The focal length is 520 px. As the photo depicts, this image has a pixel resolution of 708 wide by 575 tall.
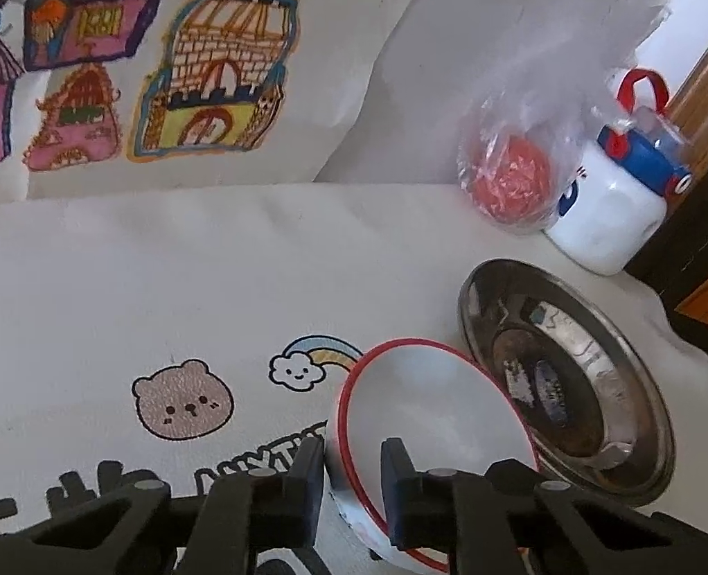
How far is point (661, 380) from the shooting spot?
14.78 inches

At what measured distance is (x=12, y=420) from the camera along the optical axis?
0.15 meters

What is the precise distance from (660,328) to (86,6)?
1.699ft

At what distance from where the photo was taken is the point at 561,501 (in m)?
0.08

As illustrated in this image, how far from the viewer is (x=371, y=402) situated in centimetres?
18.2

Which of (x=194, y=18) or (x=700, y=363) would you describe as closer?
(x=194, y=18)

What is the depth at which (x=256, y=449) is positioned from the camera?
18.6 cm

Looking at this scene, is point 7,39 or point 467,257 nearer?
point 7,39

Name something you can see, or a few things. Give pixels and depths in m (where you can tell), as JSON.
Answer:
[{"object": "white bowl", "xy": [438, 404], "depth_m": 0.198}, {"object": "clear plastic bag", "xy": [507, 176]}, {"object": "stacked steel plates", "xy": [576, 391], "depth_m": 0.292}, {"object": "blue lid", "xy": [645, 159], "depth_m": 0.390}]

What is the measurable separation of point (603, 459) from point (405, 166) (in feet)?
0.83

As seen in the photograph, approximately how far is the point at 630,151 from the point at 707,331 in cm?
68.7

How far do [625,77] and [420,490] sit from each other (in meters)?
0.43

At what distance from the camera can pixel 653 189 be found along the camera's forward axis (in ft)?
1.32

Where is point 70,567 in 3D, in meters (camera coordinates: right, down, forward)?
(-0.041, 0.039, 0.058)

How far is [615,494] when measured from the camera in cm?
20.9

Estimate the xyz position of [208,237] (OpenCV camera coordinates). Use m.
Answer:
(-0.074, -0.026, 0.259)

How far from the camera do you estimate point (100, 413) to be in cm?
16.6

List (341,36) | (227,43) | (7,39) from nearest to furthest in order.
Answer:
(7,39)
(227,43)
(341,36)
